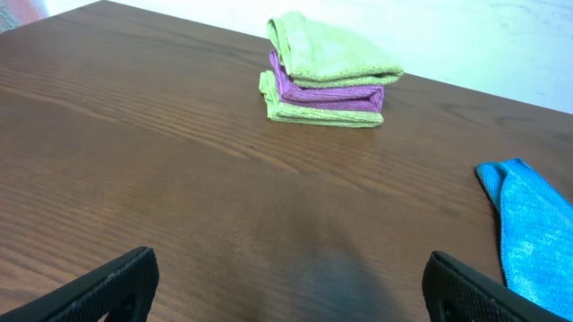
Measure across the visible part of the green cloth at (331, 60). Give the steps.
Real size ≈ 16.5 cm
Opposite edges: (269, 39), (392, 82)
Apparent size = sqrt((392 - 269)^2 + (82 - 39)^2) = 130 px
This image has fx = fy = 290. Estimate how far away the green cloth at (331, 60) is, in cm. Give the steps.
Distance from the camera = focal length * real size / apparent size = 290 * 16.5 / 130 = 36.8 cm
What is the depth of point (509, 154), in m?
0.414
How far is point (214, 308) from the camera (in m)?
0.212
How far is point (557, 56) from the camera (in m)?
0.509
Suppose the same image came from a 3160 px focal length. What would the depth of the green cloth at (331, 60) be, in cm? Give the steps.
Distance from the camera = focal length * real size / apparent size = 3160 * 16.5 / 130 = 401.1 cm
